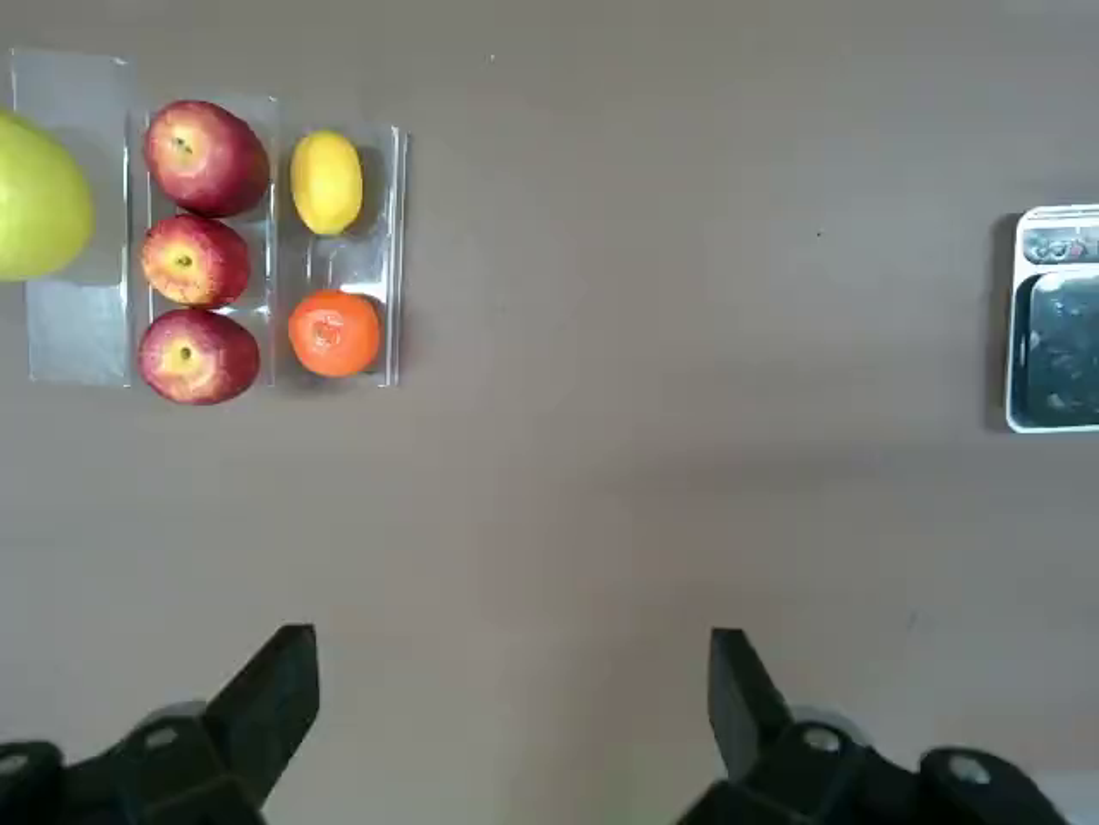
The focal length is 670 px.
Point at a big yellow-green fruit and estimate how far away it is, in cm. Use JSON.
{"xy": [47, 215], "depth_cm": 41.7}
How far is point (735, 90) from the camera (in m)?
0.595
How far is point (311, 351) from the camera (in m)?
0.556
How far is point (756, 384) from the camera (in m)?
0.633
